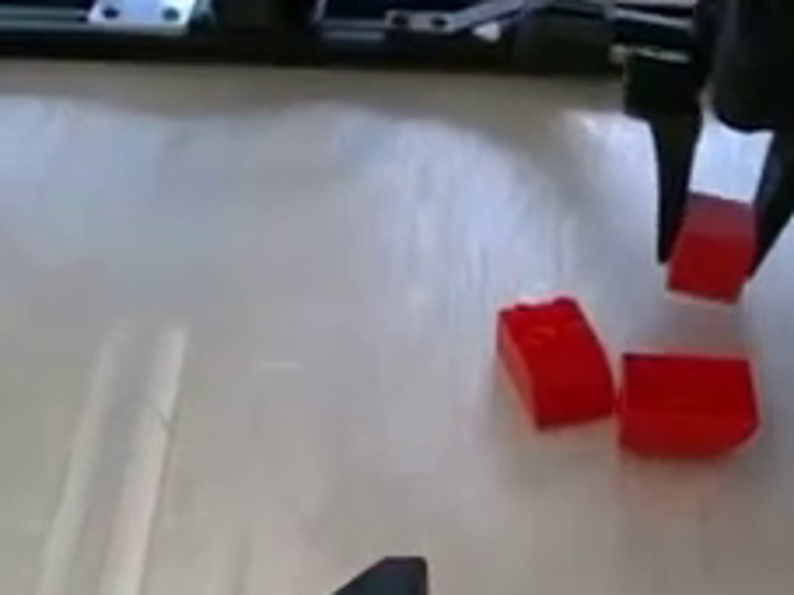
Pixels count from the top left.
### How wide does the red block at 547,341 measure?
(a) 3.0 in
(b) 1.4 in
(b)

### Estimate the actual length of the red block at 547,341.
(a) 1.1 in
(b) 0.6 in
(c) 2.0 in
(c)

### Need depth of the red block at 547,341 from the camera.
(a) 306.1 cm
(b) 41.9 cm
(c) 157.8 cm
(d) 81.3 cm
(b)

